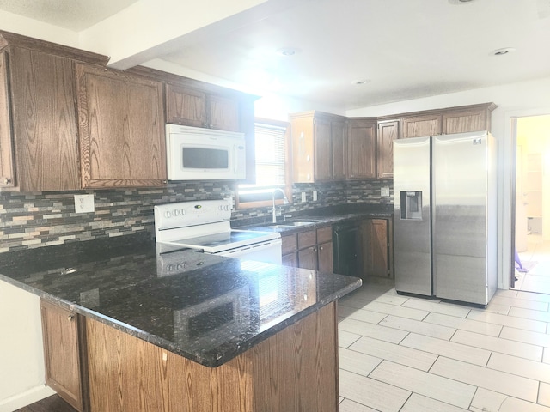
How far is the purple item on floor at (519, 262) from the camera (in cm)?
521.5
